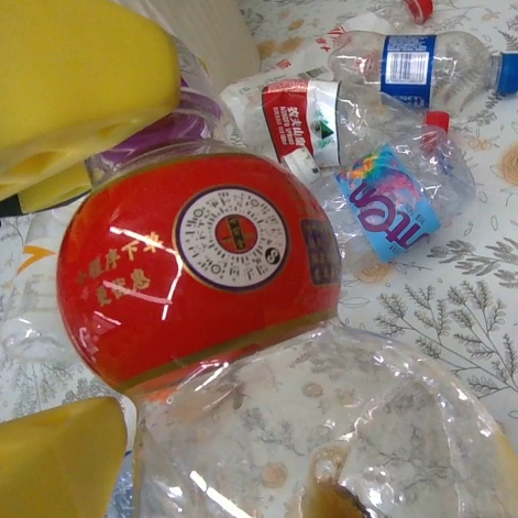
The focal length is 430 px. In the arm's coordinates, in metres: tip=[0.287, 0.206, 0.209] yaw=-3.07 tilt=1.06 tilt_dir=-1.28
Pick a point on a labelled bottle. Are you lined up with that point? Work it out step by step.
Labelled bottle: at (444, 69)
Going straight down, the gripper lands at: (450, 485)
Offset right in the picture ~ 0.054 m
Offset up in the picture ~ 0.290 m
Picture right, in the arm's axes = (cos(yaw), sin(yaw)) = (cos(-3.07), sin(-3.07)) = (-0.997, -0.072)
Picture up, in the arm's axes = (-sin(yaw), cos(yaw)) = (0.072, -0.997)
Move = offset right * picture right + offset up * picture up = 0.054 * (-0.997, -0.072) + 0.290 * (0.072, -0.997) = (-0.033, -0.293) m
Target = tip + move = (0.287, 0.206) + (-0.033, -0.293) = (0.254, -0.087) m
Distance to move = sqrt((-0.033)**2 + (-0.293)**2) = 0.295 m
Lined up (within 0.02 m)? 0.295 >= 0.02, so no
